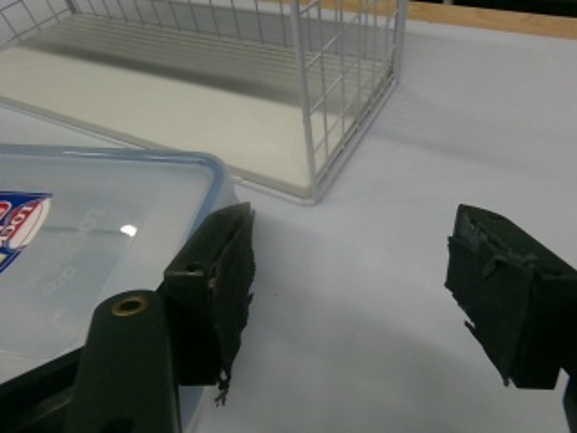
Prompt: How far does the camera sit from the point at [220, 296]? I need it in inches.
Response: 3.0 in

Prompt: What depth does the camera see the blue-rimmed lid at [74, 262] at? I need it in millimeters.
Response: 154 mm

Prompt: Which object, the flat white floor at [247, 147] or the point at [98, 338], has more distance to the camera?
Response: the flat white floor at [247, 147]

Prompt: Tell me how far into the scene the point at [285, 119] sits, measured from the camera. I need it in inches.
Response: 11.3 in

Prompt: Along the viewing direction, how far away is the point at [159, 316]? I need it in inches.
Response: 2.7 in

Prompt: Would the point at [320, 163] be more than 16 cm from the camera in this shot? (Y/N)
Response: Y

